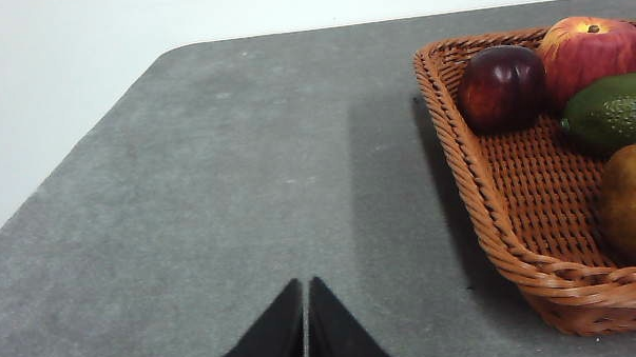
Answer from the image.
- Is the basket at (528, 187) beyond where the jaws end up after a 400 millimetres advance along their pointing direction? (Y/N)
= N
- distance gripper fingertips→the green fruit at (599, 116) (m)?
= 0.267
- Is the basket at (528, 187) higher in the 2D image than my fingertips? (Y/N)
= Y
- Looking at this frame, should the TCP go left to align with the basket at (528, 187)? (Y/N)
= N
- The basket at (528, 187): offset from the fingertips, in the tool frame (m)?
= 0.143 right; 0.044 down; 0.184 forward
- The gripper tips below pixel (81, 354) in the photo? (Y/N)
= N
